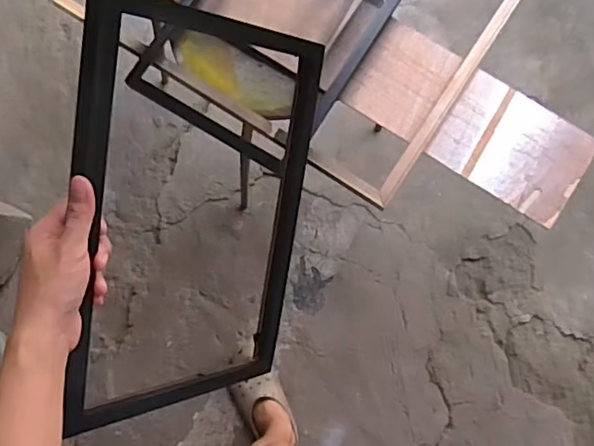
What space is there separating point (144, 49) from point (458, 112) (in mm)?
539

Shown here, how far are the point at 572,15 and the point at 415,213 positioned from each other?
2.019 feet

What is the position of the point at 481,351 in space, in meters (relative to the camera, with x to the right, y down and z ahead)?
(0.418, 0.294, 1.368)

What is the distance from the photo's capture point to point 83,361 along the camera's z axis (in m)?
0.497

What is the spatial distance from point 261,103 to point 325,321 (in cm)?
57.5

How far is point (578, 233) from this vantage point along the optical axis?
1385 millimetres

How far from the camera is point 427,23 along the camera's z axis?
1.505 m

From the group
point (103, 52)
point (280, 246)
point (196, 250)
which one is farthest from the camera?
point (196, 250)

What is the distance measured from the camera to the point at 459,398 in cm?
134.7

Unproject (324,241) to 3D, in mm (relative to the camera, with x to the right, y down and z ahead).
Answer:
(62, 45, 1387)

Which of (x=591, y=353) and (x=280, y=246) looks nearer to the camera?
(x=280, y=246)

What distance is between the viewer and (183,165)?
1400 millimetres

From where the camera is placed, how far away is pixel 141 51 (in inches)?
38.89

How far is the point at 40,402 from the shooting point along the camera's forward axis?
40.5cm

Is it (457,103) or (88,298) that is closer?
(88,298)

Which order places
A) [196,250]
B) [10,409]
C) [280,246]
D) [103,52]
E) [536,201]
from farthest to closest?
[196,250] → [536,201] → [280,246] → [103,52] → [10,409]

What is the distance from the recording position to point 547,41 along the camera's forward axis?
4.793 ft

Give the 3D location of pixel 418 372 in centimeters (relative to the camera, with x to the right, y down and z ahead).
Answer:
(27.3, 34.0, 135.2)

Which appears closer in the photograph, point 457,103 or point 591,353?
point 457,103

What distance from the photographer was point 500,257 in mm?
1398

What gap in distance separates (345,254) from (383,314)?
0.532 feet

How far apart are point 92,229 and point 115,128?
3.171 feet

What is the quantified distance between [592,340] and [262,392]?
760 millimetres
